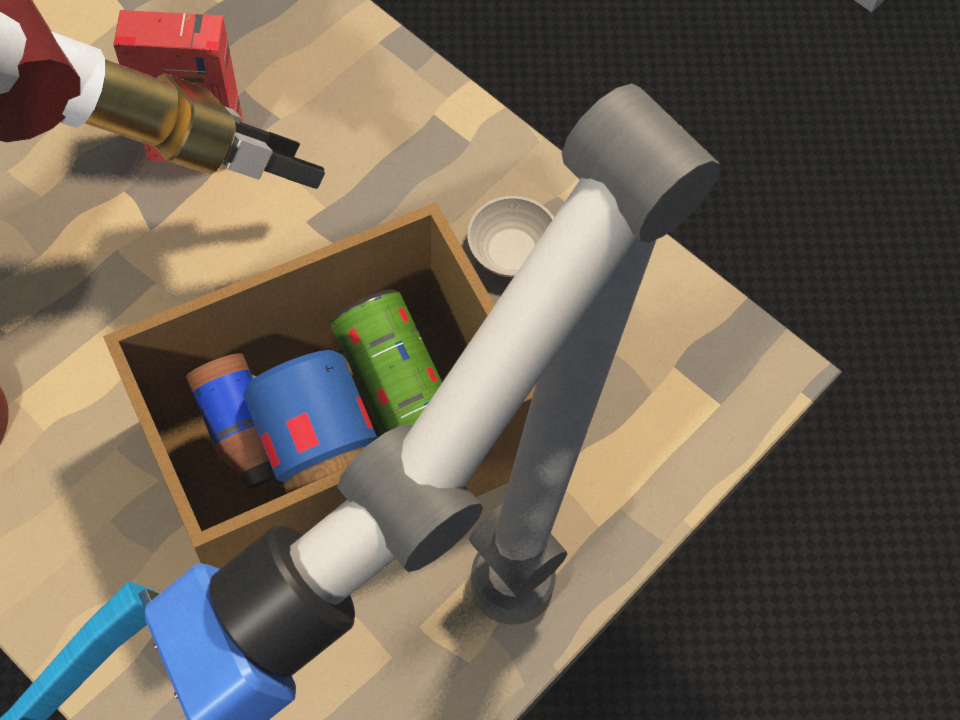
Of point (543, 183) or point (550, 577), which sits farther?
point (543, 183)

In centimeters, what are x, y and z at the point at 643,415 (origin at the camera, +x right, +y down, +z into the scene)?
(15.1, 5.1, 137.3)

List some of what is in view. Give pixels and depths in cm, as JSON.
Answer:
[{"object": "bowl", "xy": [507, 232], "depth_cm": 145.2}, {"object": "bottle", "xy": [231, 417], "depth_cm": 122.2}]

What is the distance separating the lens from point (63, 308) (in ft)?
4.606

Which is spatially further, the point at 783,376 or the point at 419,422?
the point at 783,376

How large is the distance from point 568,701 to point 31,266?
0.944 metres

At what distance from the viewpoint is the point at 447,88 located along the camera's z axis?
1.531m

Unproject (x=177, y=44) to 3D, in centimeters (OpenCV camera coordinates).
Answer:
(-26.9, -28.0, 131.8)

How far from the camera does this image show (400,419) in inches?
48.75

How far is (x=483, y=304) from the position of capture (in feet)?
4.023

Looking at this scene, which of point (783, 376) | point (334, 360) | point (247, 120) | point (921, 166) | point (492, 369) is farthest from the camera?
point (921, 166)

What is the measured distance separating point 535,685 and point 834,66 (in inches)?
59.51

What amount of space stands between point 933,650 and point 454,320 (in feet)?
3.354

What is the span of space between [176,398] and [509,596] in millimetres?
348

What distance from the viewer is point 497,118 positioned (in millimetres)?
1516

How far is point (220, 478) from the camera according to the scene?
1329 millimetres

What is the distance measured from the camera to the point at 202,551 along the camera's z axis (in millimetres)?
1139

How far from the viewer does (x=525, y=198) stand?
1438 millimetres
